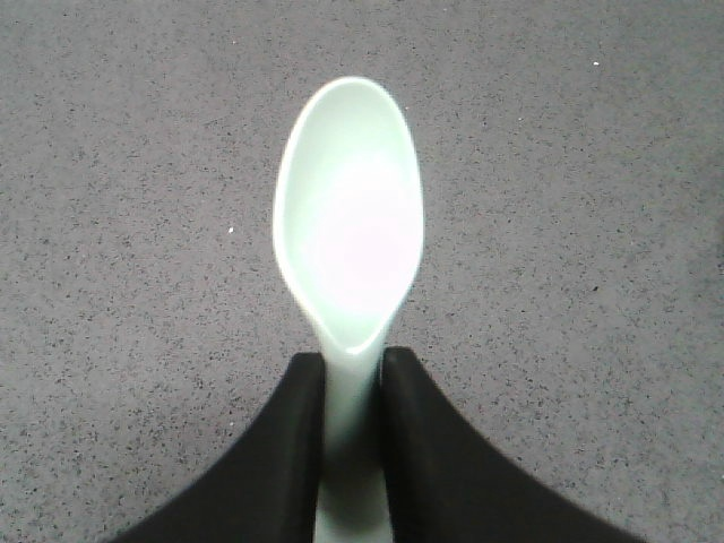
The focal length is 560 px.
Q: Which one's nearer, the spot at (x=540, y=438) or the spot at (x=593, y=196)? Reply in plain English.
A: The spot at (x=540, y=438) is the nearer one.
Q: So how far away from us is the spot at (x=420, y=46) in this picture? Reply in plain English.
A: About 610 mm from the camera.
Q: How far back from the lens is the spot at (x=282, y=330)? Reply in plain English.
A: Roughly 427 mm from the viewpoint.
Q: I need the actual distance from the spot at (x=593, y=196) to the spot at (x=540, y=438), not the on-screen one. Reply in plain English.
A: Straight line: 237 mm.
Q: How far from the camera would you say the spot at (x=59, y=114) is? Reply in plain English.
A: I'd say 516 mm.
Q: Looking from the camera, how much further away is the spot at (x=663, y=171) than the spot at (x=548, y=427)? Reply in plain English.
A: Around 138 mm, I think.
